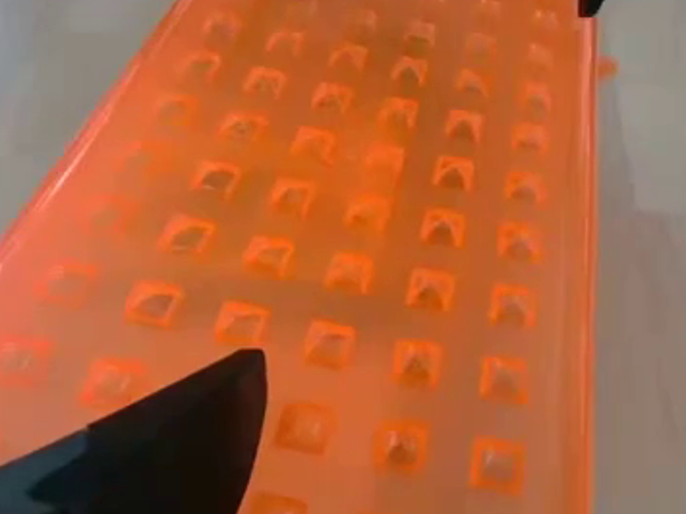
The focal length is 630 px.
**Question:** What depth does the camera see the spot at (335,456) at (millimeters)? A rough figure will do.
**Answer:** ~118 mm.

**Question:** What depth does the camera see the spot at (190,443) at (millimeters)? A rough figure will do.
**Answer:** ~83 mm.

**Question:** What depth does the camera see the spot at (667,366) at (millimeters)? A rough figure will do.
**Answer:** ~179 mm.

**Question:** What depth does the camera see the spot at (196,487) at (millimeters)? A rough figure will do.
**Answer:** ~85 mm.

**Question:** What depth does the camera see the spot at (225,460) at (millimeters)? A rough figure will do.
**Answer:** ~93 mm.

